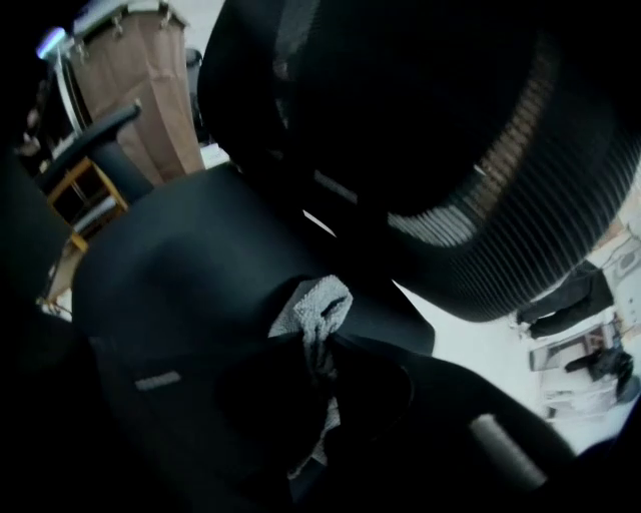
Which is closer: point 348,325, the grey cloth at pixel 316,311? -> the grey cloth at pixel 316,311
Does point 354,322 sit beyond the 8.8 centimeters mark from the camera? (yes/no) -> yes
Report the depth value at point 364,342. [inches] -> 3.1 inches
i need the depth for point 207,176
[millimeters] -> 229 millimeters
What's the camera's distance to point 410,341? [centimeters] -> 12.9 centimeters
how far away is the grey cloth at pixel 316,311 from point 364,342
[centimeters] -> 4.0 centimeters
